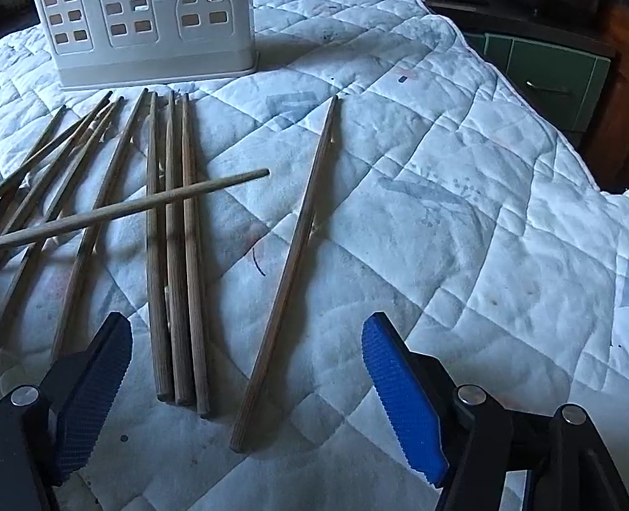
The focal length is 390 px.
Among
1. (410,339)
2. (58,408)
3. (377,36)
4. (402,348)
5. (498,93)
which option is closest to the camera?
(58,408)

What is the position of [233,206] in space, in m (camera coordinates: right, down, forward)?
(-0.042, -0.025, 0.200)

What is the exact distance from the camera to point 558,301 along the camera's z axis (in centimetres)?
16.5

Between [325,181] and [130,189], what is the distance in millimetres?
112

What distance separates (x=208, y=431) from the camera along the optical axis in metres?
0.13

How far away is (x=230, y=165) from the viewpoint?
22.1cm

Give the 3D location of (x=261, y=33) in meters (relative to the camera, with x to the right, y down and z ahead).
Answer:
(-0.050, -0.238, 0.369)

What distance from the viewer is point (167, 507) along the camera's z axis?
0.11 m

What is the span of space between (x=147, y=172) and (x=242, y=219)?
0.228 ft

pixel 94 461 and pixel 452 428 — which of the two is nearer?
pixel 452 428

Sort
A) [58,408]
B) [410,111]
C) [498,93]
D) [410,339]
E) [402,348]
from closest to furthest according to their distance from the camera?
[58,408], [402,348], [410,339], [410,111], [498,93]

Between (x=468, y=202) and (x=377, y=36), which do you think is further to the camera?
(x=377, y=36)

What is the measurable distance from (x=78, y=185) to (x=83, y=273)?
0.242 feet

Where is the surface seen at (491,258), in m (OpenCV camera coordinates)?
(0.090, 0.003, 0.185)

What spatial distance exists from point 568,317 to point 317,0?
0.49 m

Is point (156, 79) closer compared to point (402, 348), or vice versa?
point (402, 348)

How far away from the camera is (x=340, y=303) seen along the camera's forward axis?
0.544 feet

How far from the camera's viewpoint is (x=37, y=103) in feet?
0.90

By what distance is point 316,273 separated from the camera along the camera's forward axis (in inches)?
6.91

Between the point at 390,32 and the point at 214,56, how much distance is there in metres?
0.21

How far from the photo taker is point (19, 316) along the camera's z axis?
143 millimetres

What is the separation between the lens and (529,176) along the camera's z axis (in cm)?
22.8

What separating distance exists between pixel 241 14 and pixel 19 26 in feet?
2.43
